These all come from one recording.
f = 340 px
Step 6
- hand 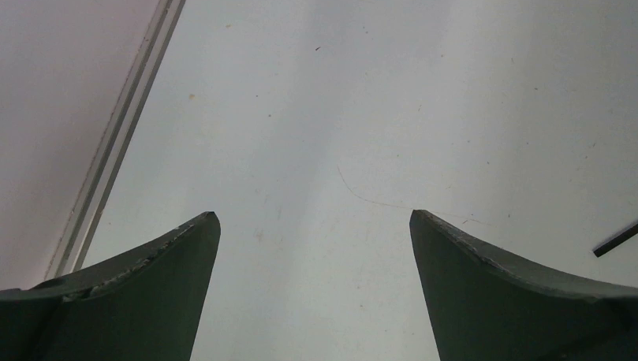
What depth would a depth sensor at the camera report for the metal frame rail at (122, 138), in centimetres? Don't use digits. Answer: Forty centimetres
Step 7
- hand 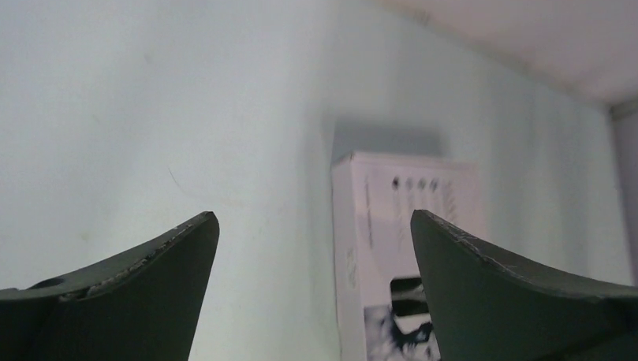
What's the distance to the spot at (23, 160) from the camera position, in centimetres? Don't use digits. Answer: Thirty-three centimetres
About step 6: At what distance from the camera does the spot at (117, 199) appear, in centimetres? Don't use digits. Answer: Thirty-six centimetres
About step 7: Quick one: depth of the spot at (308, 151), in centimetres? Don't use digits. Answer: Forty-six centimetres
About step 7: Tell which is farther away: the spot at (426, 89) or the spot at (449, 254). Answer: The spot at (426, 89)
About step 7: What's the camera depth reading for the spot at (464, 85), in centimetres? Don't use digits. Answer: Sixty-two centimetres
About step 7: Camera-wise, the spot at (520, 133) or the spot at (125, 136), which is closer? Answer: The spot at (125, 136)
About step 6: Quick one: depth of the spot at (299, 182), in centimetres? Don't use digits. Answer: Thirty-five centimetres
